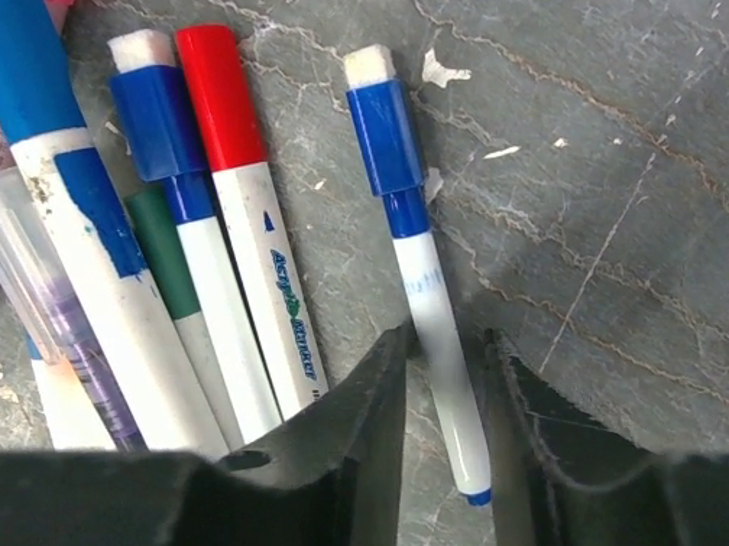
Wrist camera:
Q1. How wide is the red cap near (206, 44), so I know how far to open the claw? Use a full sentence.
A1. Edge to edge, the red cap near (206, 44) spans 12 millimetres.

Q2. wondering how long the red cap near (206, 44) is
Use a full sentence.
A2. From one end to the other, the red cap near (206, 44) is roughly 30 millimetres.

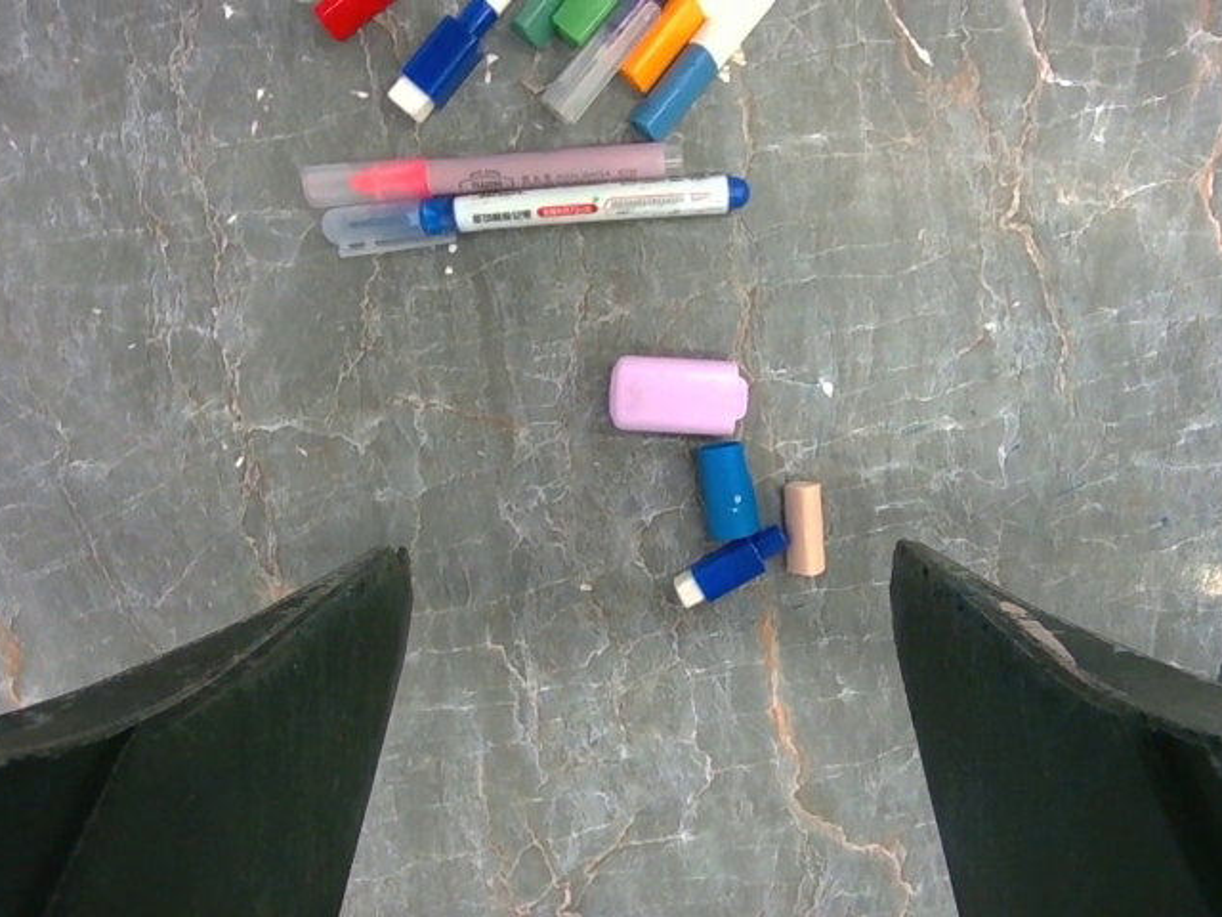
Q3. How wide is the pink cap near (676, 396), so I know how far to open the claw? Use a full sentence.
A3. Edge to edge, the pink cap near (676, 396) spans 23 millimetres.

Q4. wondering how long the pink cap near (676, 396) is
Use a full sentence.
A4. From one end to the other, the pink cap near (676, 396) is roughly 43 millimetres.

